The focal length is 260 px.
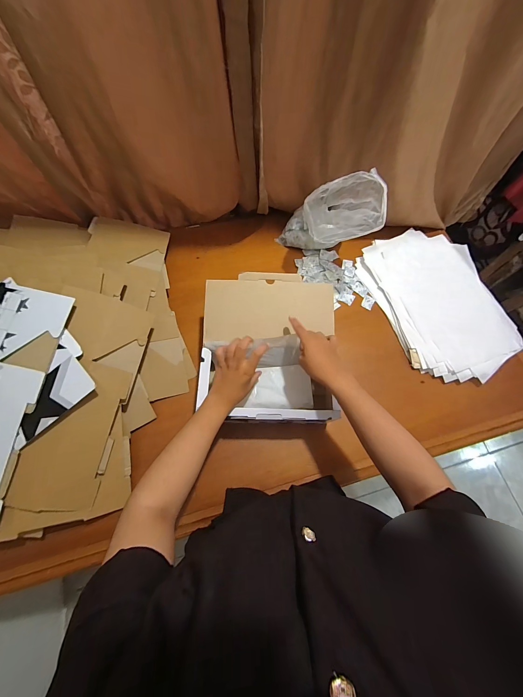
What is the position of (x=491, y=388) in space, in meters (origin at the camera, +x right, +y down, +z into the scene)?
(0.553, 0.097, 0.630)

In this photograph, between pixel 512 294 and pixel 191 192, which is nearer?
pixel 191 192

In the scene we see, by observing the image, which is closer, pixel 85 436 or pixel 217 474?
pixel 85 436

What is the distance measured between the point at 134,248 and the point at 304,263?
0.453 metres

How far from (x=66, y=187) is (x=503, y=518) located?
1.901 m

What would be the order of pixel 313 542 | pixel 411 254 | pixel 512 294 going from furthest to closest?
pixel 512 294, pixel 411 254, pixel 313 542

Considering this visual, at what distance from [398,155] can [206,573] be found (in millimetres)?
781

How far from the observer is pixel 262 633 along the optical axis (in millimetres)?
192

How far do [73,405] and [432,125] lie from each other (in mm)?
894

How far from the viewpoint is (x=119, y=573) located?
0.245 m

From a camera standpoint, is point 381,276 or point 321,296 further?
point 381,276

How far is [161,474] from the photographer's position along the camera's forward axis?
1.181ft

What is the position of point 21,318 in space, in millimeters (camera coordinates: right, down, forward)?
(-436, -55, 476)

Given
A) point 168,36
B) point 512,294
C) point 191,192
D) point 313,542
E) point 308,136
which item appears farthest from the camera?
point 512,294

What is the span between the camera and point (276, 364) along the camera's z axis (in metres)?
0.577

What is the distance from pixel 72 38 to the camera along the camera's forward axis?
0.366m

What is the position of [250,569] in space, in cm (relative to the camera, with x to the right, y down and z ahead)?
(-0.9, 19.1, 22.6)

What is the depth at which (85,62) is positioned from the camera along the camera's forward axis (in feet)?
1.273

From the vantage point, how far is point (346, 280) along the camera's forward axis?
28.70 inches

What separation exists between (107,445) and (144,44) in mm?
660

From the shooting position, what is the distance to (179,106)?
19.00 inches

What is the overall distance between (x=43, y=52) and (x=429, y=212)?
0.868 metres

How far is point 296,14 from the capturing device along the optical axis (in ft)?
1.337
